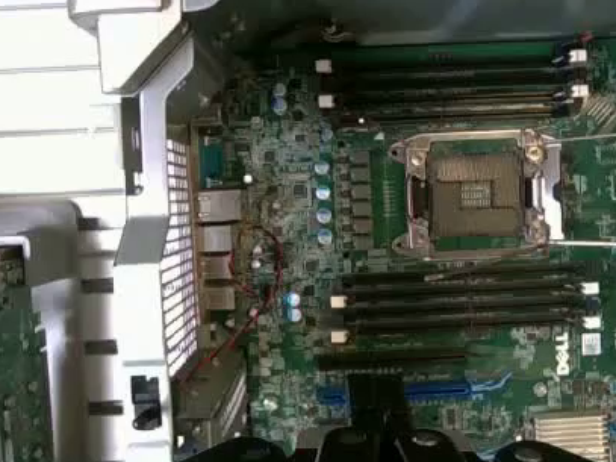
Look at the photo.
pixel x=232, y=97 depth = 14.1 inches.
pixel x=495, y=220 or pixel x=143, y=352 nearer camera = Pixel x=143, y=352.
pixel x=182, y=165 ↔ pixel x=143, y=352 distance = 4.9 inches.
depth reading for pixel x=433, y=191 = 13.9 inches.
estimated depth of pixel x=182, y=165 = 12.2 inches.
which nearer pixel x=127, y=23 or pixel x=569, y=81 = Pixel x=127, y=23.
